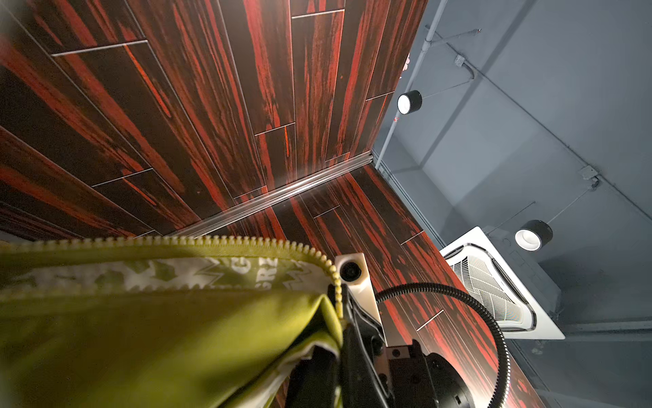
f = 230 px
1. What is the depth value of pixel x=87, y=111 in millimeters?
Approximately 361 millimeters
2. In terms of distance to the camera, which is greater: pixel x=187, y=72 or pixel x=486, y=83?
Pixel x=486, y=83
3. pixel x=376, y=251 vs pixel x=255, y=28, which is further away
Pixel x=376, y=251
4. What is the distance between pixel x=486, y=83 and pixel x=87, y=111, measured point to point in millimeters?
Approximately 2868 millimeters
